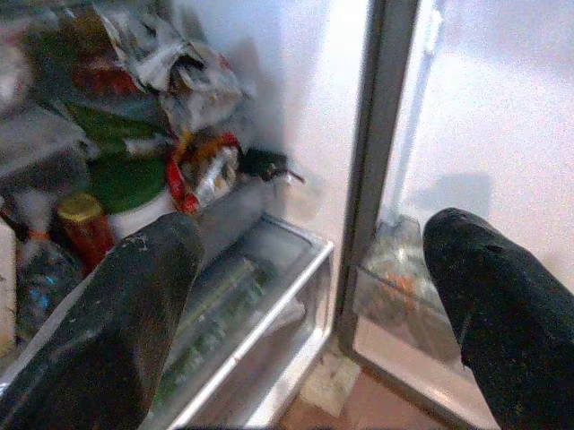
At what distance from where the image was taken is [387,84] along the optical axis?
0.395m

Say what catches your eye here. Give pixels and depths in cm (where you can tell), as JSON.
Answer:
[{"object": "clear plastic bottom drawer", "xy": [242, 313]}, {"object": "green-lidded white tub", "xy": [134, 193], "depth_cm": 40.3}, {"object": "red-lidded jar", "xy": [82, 225], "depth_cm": 35.2}]

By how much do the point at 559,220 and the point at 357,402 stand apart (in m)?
0.614

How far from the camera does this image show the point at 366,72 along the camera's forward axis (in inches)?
16.13

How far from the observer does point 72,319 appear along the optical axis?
5.8 cm

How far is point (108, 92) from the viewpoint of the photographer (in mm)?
457

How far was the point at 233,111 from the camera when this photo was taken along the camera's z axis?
1.600ft

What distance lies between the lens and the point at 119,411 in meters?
0.062

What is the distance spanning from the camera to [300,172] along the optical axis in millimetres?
544

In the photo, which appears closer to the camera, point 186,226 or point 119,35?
point 186,226

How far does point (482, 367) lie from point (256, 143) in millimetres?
504

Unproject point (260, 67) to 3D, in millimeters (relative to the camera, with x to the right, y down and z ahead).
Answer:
(-41, -192, 471)

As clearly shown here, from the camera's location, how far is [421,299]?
412mm

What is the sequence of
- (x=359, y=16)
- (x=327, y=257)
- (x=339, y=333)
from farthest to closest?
1. (x=339, y=333)
2. (x=327, y=257)
3. (x=359, y=16)

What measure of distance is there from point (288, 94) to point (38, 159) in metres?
0.291

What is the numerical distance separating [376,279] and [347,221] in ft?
0.485

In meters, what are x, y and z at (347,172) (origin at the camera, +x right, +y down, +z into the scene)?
(0.076, -0.058, 0.501)

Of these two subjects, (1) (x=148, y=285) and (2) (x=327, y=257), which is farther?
(2) (x=327, y=257)
